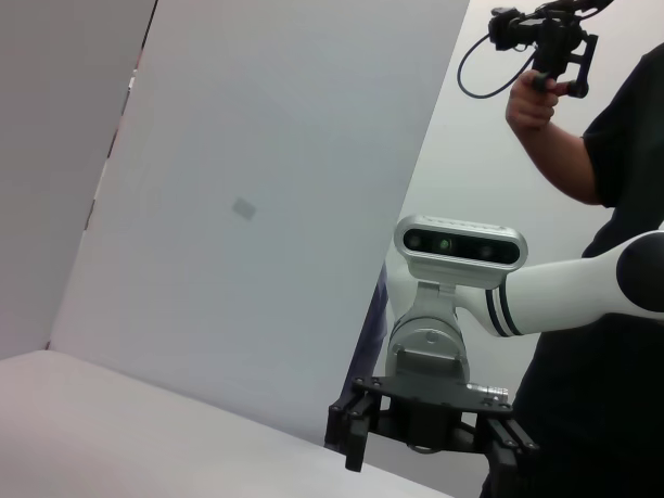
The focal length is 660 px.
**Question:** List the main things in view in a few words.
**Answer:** Robot arm, gripper, camera, person, handheld device, pale panels, white surface

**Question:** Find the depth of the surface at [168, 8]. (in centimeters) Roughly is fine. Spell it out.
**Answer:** ninety-one centimetres

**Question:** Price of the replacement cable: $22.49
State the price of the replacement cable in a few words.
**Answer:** $22.49

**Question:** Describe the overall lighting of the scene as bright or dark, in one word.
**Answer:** Bright

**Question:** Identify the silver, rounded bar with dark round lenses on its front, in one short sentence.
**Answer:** It is a depth camera mounted on a robot arm.

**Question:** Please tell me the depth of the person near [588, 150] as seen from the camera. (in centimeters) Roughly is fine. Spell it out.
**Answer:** ninety-seven centimetres

